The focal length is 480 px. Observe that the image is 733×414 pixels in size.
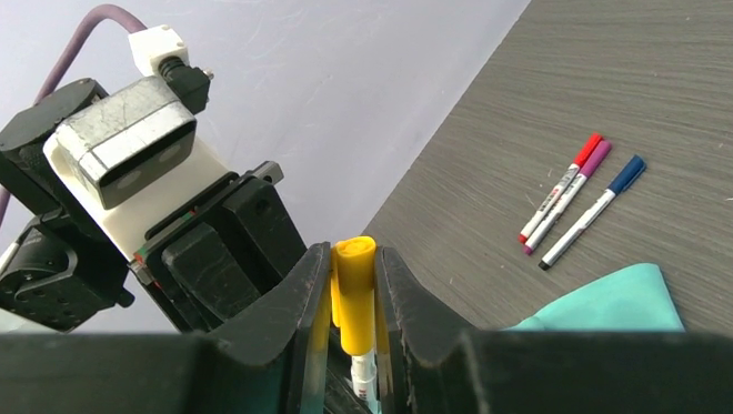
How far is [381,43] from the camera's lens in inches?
28.50

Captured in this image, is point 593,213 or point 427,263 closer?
point 593,213

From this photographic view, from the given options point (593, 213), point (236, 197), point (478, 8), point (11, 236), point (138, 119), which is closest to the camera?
point (138, 119)

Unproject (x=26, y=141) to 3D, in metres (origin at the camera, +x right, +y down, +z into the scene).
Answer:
(-0.162, -0.031, 0.225)

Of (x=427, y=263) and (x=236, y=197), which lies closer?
(x=236, y=197)

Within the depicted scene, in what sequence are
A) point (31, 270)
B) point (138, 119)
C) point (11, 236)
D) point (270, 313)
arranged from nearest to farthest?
point (270, 313) → point (138, 119) → point (31, 270) → point (11, 236)

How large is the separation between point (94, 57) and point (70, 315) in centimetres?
41.8

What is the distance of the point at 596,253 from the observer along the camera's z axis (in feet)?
1.473

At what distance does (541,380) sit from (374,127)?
746mm

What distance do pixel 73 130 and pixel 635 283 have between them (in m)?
0.408

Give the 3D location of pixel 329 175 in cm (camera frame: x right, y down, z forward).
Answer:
(-5.9, -5.0, 76.4)

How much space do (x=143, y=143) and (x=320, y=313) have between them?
98mm

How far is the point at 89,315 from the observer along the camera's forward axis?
0.956 ft

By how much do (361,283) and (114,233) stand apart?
0.115m

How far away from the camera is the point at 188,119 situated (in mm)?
173

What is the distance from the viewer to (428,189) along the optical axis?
68.7 cm

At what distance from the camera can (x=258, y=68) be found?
66.7 cm

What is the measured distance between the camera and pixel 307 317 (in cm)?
8.9

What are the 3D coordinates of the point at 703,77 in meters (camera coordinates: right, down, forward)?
(0.323, -0.125, 0.458)

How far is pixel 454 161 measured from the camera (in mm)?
675

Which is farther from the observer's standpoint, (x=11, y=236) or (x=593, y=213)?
(x=11, y=236)

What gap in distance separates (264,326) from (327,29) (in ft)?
2.178

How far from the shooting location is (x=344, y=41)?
70.1 centimetres
